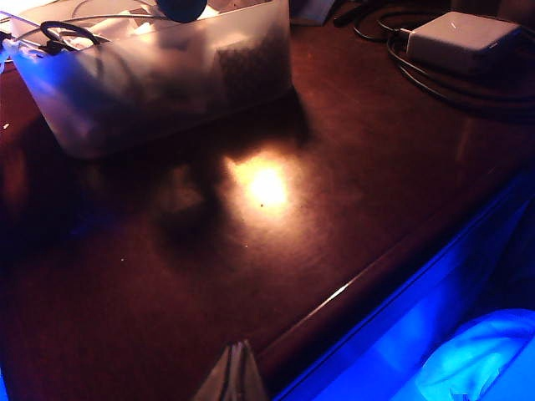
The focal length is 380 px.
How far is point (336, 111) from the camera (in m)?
0.336
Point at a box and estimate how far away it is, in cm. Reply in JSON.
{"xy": [168, 93], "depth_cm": 30.5}
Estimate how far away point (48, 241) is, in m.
0.249
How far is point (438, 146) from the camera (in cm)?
28.8
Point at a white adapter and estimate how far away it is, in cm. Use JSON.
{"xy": [461, 38], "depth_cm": 36.2}
